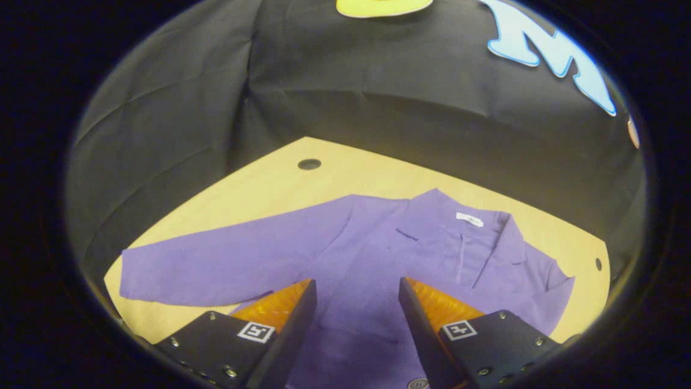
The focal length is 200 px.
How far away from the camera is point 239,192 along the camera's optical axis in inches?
13.51

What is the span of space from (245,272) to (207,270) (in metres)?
0.063

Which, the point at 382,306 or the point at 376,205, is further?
the point at 376,205

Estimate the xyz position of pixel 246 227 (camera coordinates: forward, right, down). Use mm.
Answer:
(265, -150, 55)

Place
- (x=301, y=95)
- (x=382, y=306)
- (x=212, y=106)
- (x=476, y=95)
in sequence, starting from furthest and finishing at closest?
(x=212, y=106) > (x=301, y=95) > (x=476, y=95) > (x=382, y=306)

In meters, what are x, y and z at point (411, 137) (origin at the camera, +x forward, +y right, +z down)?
(0.406, 0.149, -0.148)

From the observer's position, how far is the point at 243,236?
0.251 metres

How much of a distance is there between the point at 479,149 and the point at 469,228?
198 millimetres

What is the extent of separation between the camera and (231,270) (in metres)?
0.199

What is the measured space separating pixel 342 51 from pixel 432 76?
0.229 metres

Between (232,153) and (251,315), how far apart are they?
0.929m

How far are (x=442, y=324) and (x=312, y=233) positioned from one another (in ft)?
0.703

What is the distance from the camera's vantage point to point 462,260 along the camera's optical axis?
0.220m

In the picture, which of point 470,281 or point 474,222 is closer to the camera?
point 470,281

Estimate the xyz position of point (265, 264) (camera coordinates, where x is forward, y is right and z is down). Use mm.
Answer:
(210, -99, 96)

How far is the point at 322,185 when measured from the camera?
36.5cm

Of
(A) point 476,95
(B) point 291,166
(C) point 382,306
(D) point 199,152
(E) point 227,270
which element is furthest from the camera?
(D) point 199,152

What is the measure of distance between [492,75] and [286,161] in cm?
50.2

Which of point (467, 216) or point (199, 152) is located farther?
point (199, 152)

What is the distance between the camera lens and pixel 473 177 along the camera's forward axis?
0.372 metres

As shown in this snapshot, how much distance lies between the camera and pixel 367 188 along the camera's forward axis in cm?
35.9

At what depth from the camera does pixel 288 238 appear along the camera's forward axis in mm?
253

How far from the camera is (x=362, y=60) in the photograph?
34.9 cm
